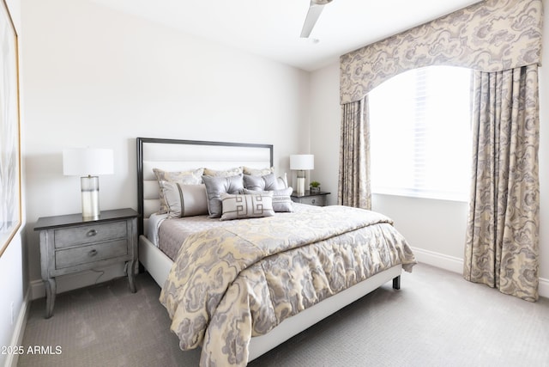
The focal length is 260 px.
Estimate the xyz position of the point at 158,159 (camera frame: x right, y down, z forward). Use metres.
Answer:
(-1.32, -0.27, 3.00)

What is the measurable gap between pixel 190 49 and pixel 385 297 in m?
3.50

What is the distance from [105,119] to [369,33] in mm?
3214

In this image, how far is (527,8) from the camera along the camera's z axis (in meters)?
2.39

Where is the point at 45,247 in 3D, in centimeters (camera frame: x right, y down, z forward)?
(-180, 50, 207)

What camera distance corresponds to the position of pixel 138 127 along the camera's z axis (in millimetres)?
2930

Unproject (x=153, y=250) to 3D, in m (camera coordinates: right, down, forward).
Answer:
(-1.15, 0.63, 2.51)

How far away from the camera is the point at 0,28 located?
1435mm

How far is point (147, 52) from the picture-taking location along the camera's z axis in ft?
9.74

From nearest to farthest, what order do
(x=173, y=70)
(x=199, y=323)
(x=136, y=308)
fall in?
(x=199, y=323) < (x=136, y=308) < (x=173, y=70)

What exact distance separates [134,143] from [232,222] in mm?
1490

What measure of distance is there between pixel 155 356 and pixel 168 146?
83.2 inches

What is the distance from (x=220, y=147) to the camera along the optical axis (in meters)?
3.51

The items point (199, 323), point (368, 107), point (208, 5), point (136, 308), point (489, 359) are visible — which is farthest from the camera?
point (368, 107)

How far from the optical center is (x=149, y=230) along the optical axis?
276 centimetres

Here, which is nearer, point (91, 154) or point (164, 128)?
point (91, 154)

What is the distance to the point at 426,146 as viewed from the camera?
3260mm

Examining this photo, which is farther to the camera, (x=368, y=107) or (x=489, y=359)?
(x=368, y=107)

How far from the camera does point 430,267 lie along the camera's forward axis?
318 centimetres

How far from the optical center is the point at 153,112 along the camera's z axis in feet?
9.93

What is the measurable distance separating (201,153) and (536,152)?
3418 mm

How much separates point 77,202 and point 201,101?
1.77m

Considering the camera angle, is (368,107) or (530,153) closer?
(530,153)
